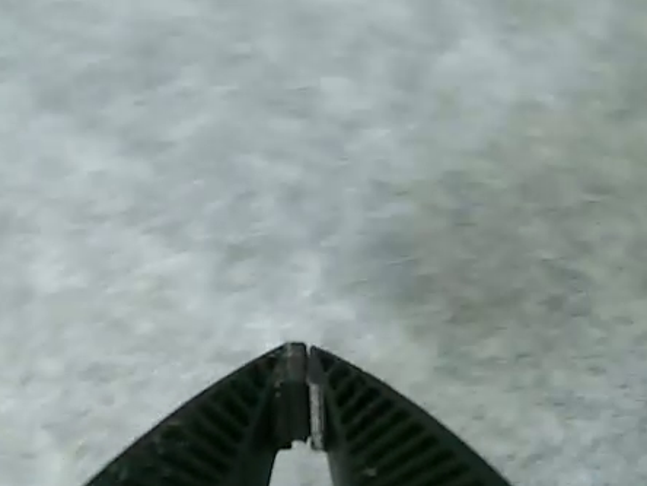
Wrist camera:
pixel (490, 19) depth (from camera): 128 millimeters
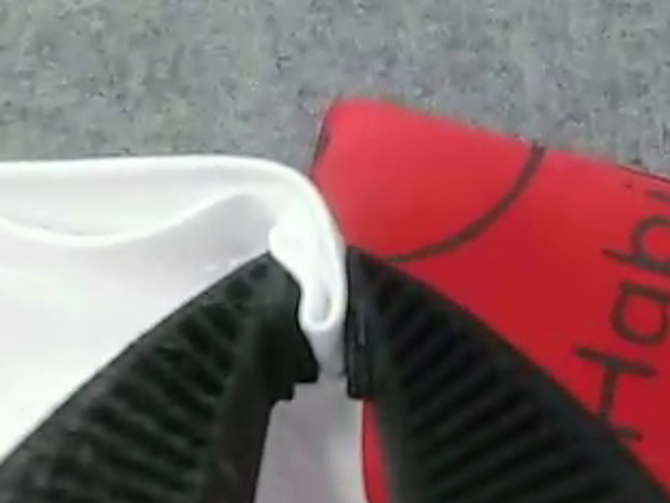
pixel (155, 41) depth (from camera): 226 millimeters
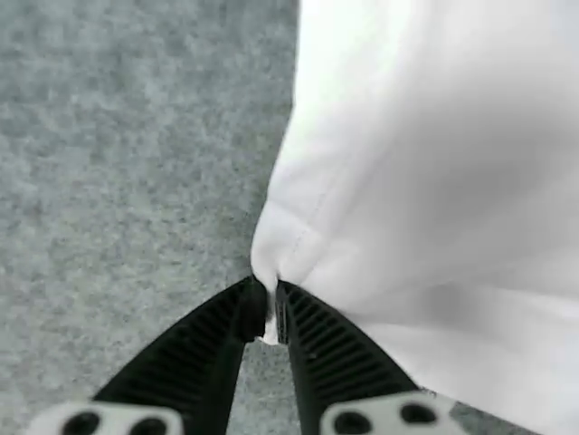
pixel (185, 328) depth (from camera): 99 millimeters
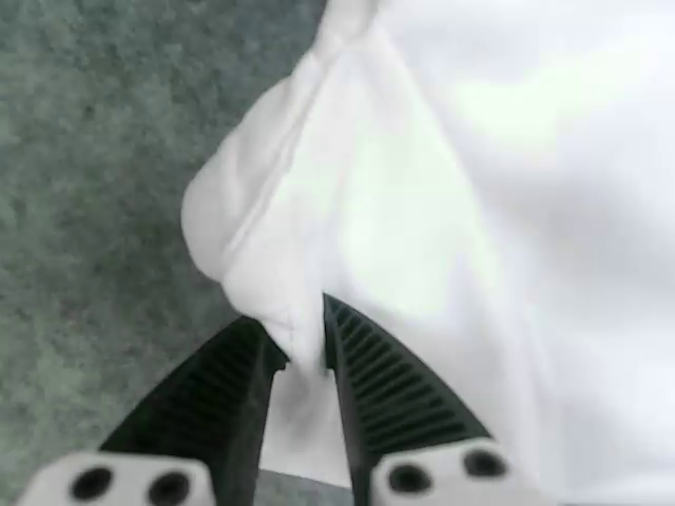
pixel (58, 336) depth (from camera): 133 millimeters
